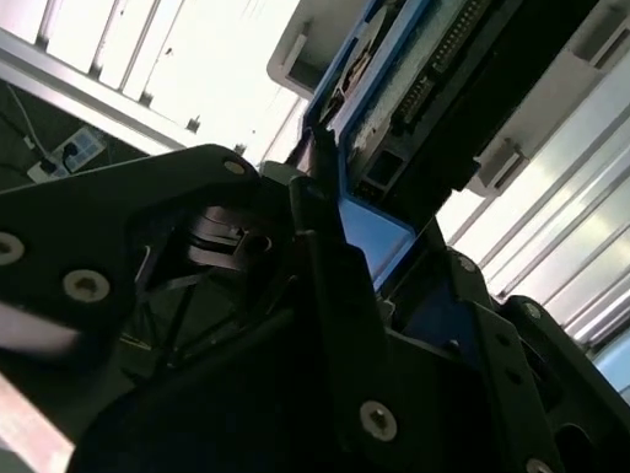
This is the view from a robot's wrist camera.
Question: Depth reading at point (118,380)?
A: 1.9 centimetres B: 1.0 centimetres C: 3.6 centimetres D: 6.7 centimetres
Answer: D

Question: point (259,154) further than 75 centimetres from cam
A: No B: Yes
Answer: A

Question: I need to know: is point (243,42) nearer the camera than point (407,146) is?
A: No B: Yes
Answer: A

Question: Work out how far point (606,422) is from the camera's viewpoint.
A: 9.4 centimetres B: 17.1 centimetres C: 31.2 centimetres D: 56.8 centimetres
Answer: A

